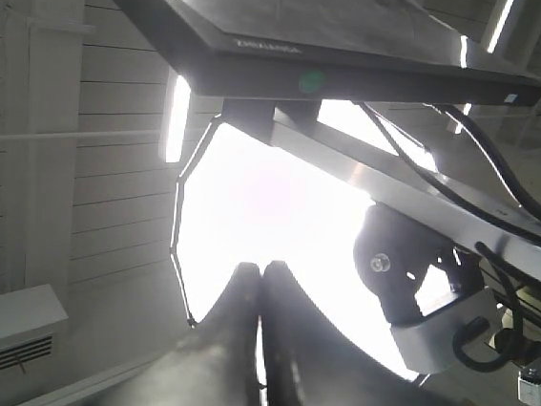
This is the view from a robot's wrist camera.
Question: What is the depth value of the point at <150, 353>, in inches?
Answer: The camera is 132.1 in from the point at <150, 353>.

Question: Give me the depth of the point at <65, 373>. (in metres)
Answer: I'd say 3.085 m.

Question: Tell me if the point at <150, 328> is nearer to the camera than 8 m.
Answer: yes

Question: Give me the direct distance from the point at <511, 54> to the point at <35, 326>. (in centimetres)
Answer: It's about 470.8 cm.

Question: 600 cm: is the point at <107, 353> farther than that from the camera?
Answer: no

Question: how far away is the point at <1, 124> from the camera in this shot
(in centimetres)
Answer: 264.9 cm.

